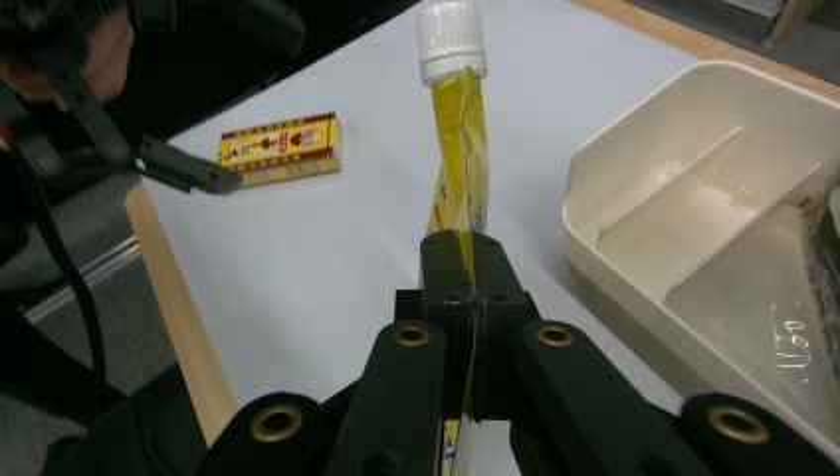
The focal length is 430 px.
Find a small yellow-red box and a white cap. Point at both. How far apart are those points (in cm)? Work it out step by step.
Small yellow-red box: pixel (280, 149), depth ≈ 40.6 cm
White cap: pixel (452, 36), depth ≈ 11.3 cm
Gap in the image plane ≈ 14.3 cm
Depth gap = 40.6 - 11.3 = 29.3 cm
Total distance = √(gap in the image plane² + depth gap²) = √(14.3² + 29.3²) = 32.6 cm
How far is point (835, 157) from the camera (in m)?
0.246
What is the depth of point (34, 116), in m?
0.162
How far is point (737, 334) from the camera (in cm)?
26.3
